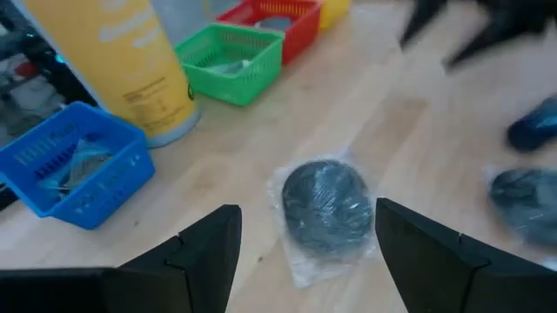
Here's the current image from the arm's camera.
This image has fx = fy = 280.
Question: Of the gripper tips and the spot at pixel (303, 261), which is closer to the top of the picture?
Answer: The gripper tips are nearer the top of the picture than the spot at pixel (303, 261).

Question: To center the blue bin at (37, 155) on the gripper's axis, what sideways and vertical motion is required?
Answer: Aligning the claw with the blue bin at (37, 155) in the gripper's own frame takes 30.7 cm left and 5.5 cm down.

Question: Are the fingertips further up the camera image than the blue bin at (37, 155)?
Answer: No.

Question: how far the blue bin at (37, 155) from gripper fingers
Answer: The blue bin is located 38.3 cm from the end effector's fingertips.

